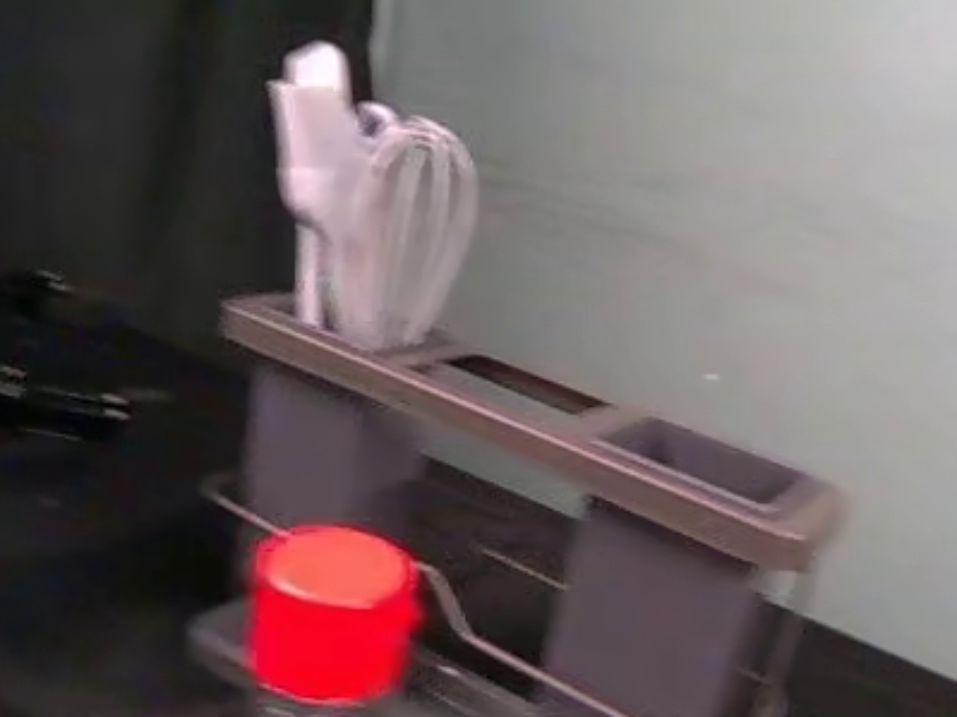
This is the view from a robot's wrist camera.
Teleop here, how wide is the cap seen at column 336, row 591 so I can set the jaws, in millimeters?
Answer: It's about 31mm across.
